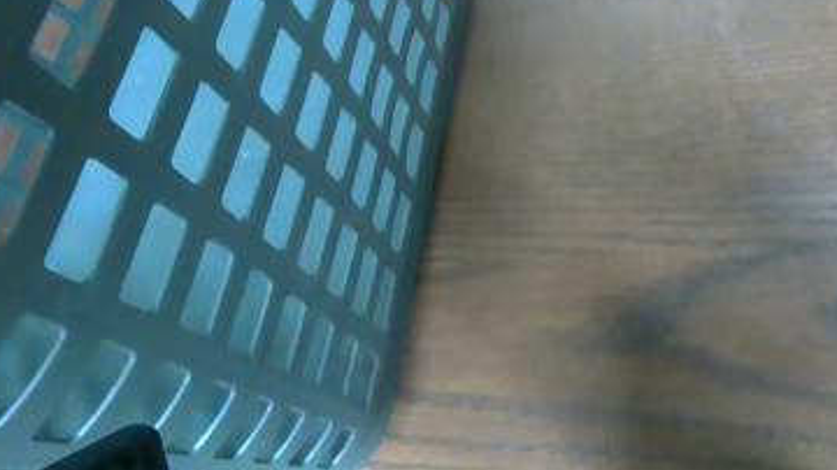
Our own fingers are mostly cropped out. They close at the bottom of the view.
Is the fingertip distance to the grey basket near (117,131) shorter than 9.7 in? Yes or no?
yes
